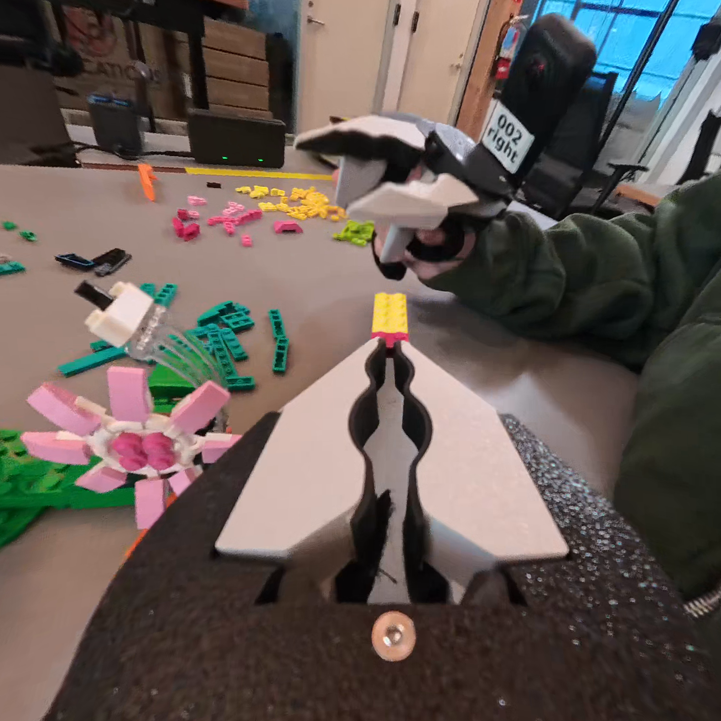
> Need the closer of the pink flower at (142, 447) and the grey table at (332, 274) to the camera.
pink flower
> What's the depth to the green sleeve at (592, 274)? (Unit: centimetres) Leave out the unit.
32.7
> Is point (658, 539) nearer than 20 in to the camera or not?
yes
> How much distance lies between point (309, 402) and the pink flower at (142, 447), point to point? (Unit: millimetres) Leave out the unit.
60
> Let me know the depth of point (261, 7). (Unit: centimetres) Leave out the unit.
331.7
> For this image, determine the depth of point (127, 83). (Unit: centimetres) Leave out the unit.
322.6
